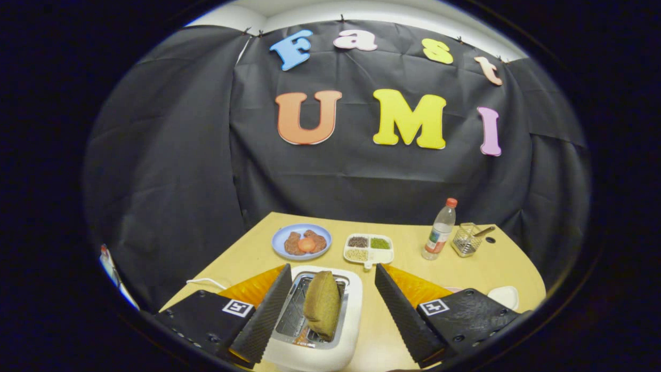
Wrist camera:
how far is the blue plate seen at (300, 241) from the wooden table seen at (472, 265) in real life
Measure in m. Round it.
0.60
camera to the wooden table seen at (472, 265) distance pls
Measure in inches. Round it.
14
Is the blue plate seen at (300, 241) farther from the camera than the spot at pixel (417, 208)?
no
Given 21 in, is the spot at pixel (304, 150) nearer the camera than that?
no
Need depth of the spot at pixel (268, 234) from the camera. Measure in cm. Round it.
59
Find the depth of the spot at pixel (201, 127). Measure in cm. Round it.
56
